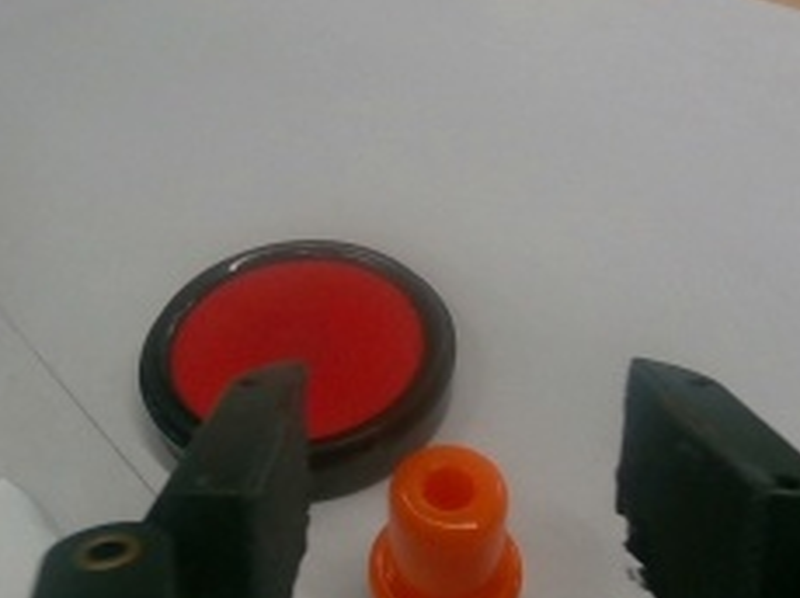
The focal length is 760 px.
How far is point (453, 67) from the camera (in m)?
0.271
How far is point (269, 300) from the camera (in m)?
0.176
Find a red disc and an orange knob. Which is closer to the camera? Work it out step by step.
Red disc: pixel (314, 314), depth ≈ 17.3 cm
Orange knob: pixel (443, 558), depth ≈ 11.2 cm
Comparison: 11.2 < 17.3
Closer: orange knob
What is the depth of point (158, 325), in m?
0.171
